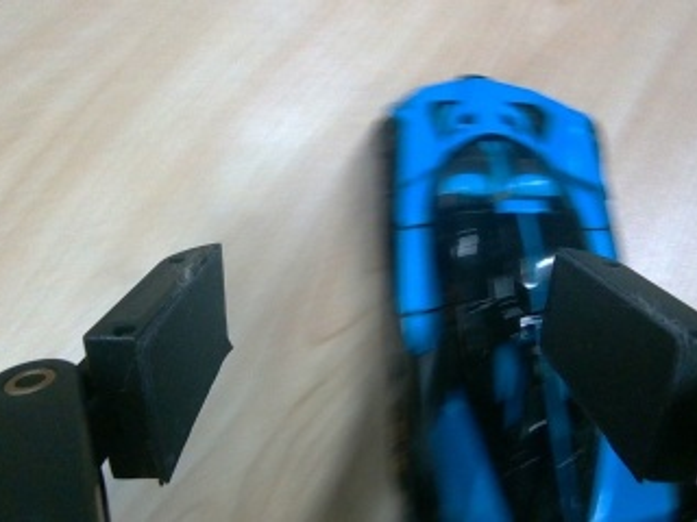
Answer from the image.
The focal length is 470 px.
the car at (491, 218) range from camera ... 5.1 inches
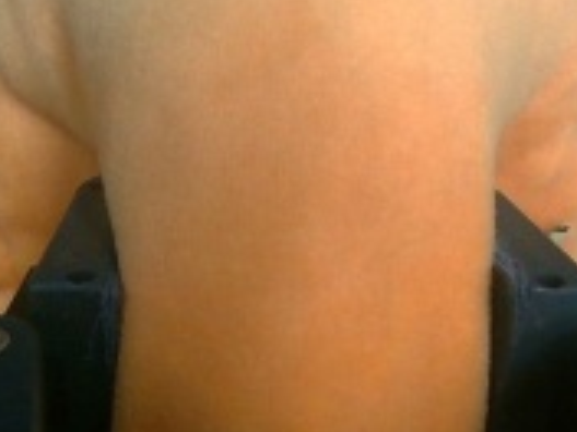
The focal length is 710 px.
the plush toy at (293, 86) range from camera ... 2.9 inches
